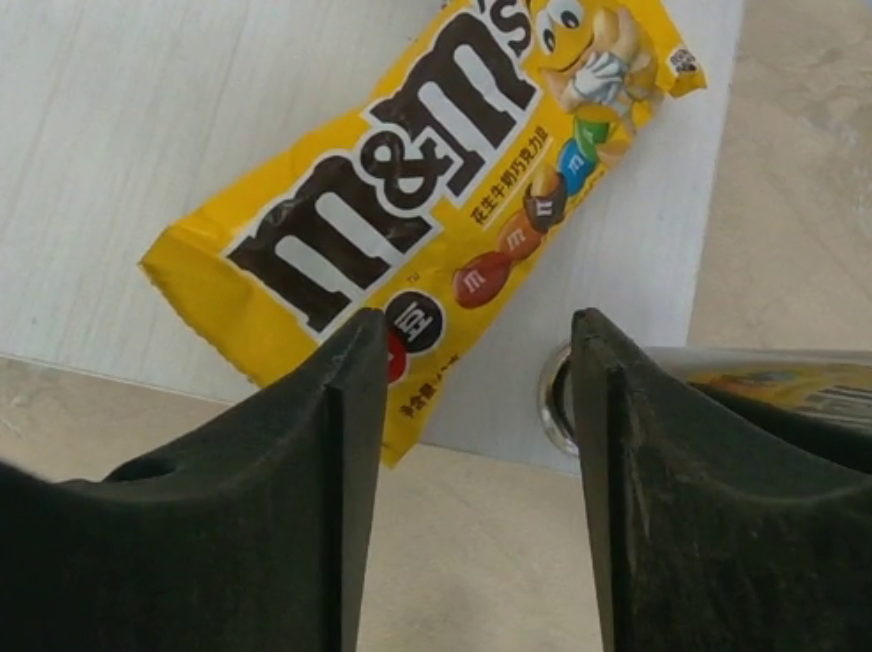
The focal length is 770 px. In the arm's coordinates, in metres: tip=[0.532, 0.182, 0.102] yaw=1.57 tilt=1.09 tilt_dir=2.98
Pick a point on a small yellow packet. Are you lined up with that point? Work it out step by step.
Small yellow packet: pixel (398, 219)
Spot straight below the gripper: (471, 326)
Error right in the picture ≈ -0.016 m
Error up in the picture ≈ 0.020 m
Picture right, in the arm's axes = (cos(yaw), sin(yaw)) = (cos(1.57), sin(1.57)) = (0.001, 1.000)
Picture up, in the arm's axes = (-sin(yaw), cos(yaw)) = (-1.000, 0.001)
Move = error right × picture right + error up × picture up = -0.016 × (0.001, 1.000) + 0.020 × (-1.000, 0.001) = (-0.020, -0.016) m
Target = tip + move = (0.532, 0.182) + (-0.020, -0.016) = (0.512, 0.166) m
Length of the move = √((-0.020)² + (-0.016)²) = 0.026 m
Lined up (within 0.02 m)? 0.026 ≥ 0.02, so no
